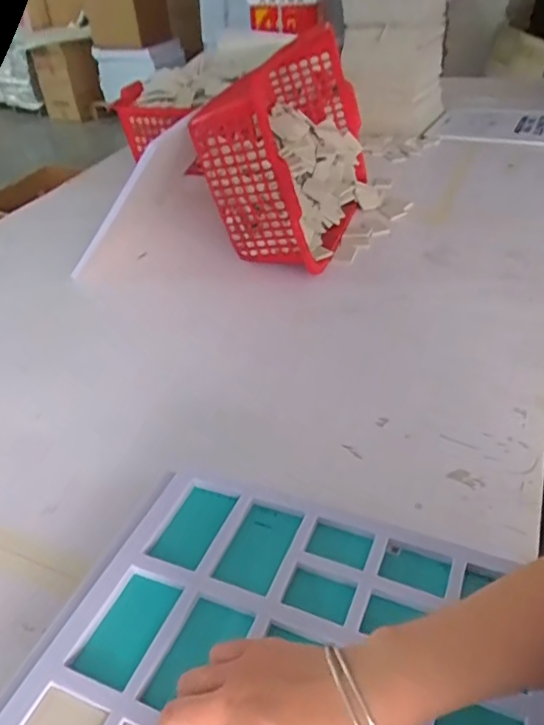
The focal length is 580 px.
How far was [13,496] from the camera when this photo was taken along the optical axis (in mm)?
752

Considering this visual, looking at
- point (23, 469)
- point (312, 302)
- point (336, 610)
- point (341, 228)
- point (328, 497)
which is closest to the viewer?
point (336, 610)

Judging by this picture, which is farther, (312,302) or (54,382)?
(312,302)

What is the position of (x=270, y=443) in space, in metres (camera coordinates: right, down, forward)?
(-0.003, 0.111, 0.793)

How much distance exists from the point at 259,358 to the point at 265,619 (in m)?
0.490

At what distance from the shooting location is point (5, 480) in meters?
0.765

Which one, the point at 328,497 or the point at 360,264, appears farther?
the point at 360,264

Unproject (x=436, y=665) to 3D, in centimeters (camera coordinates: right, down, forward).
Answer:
(9.1, 16.8, 32.1)

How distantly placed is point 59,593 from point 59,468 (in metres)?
0.215

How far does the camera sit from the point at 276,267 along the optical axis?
105.7 centimetres

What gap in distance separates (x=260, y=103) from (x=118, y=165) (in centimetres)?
61.1

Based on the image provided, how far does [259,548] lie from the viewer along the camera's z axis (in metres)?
0.506

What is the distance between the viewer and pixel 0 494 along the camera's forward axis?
754 mm

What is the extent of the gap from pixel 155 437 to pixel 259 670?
48.4 centimetres

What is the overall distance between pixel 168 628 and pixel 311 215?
82.3cm

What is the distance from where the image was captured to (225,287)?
1.004 m

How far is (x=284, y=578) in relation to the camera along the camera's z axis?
0.476m

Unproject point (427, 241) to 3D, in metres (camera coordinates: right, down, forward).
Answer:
(0.294, -0.230, 1.099)

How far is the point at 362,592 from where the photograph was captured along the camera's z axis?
1.505 ft

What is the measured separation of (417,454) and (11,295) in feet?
2.777

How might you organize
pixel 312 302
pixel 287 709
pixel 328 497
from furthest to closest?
pixel 312 302 > pixel 328 497 > pixel 287 709

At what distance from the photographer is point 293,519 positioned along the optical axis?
1.729 feet

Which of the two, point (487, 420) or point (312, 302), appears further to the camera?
point (312, 302)
